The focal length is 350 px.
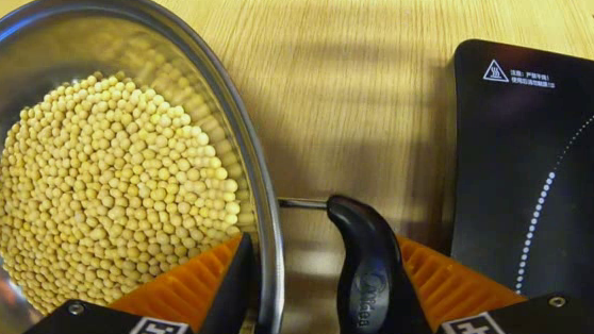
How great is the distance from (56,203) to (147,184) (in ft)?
0.211

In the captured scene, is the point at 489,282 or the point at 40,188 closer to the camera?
the point at 489,282

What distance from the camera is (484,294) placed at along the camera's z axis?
93 mm

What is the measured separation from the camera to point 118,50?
0.488ft

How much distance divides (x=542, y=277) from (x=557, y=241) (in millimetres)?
20

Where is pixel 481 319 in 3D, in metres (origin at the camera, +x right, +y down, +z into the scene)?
(0.046, 0.049, 0.072)

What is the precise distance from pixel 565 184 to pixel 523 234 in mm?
36

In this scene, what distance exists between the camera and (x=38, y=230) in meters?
0.159

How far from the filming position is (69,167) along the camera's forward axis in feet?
0.548

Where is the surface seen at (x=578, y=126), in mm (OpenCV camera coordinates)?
(144, -14, 129)

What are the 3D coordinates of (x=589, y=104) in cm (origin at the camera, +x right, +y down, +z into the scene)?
(15.7, -2.6, 13.0)

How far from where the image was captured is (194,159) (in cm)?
16.6

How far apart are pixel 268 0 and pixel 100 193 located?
180 millimetres

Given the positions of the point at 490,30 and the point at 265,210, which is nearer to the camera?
the point at 265,210

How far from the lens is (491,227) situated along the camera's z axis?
0.420 ft

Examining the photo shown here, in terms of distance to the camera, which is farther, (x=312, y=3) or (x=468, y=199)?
(x=312, y=3)

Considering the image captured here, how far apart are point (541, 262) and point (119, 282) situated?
0.204 meters

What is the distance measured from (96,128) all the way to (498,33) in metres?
0.269

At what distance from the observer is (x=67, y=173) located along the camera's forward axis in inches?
6.58

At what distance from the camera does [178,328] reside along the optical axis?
0.253ft

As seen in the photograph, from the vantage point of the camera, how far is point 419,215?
0.556 feet
